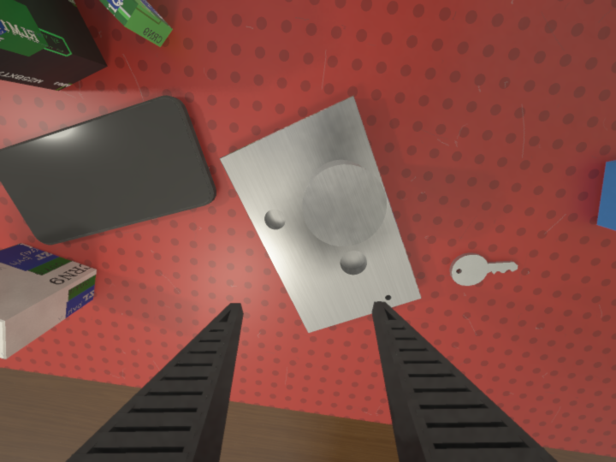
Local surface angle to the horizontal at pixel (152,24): 90 degrees
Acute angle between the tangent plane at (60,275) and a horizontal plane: 90 degrees
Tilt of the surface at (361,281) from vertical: 90 degrees
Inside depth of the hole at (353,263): 9 millimeters
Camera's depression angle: 71 degrees
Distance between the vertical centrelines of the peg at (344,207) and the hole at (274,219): 46 millimeters
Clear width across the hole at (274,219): 14 millimeters
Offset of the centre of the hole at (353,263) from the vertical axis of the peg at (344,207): 49 millimeters
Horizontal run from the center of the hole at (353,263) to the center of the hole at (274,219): 62 millimeters
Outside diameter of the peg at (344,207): 43 millimeters
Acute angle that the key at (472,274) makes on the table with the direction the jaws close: 24 degrees
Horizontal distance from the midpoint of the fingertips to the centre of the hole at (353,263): 29 millimeters
